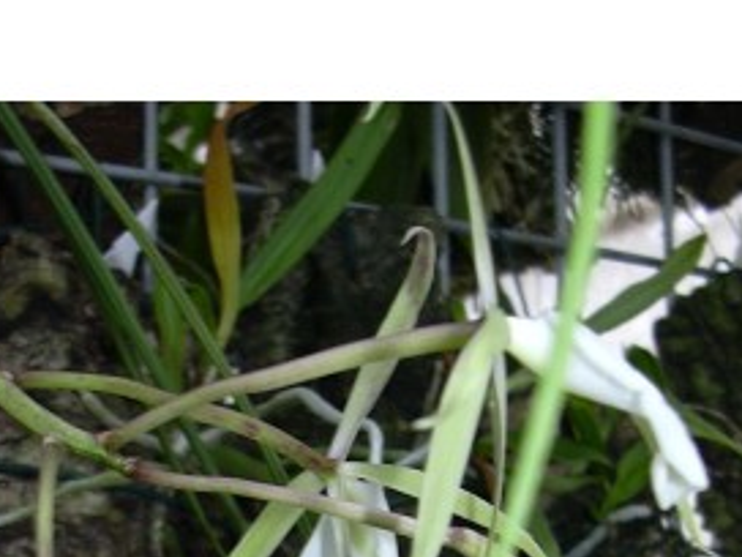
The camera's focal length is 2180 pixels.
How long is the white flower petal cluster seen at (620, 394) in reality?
About 4.3 cm.
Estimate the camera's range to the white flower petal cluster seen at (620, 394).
Somewhere near 36.9 cm.
